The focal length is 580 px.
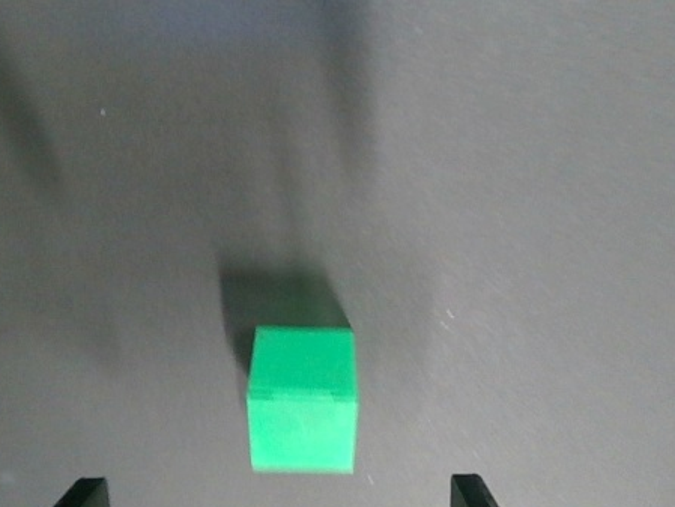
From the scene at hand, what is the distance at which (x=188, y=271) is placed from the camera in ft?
0.635

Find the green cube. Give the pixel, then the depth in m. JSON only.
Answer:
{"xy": [301, 400], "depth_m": 0.179}

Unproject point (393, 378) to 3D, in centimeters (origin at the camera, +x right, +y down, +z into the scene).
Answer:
(2.1, 4.8, 22.1)

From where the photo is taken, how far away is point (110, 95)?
163 mm

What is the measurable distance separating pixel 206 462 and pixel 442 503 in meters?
0.110

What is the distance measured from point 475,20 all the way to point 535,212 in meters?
0.062

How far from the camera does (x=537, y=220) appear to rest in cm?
18.6

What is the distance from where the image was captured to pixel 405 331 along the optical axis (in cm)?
20.9

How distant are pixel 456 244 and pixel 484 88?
50 millimetres

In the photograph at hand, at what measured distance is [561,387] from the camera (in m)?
0.225

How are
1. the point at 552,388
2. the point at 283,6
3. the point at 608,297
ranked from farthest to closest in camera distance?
1. the point at 552,388
2. the point at 608,297
3. the point at 283,6

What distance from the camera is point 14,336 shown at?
0.206 metres

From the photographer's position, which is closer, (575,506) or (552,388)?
(552,388)

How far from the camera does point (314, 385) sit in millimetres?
183

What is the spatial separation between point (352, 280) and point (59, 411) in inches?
5.21

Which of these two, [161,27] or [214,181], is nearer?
[161,27]

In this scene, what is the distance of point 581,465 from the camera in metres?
0.250

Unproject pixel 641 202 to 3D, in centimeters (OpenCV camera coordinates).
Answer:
(9.4, -1.6, 18.4)
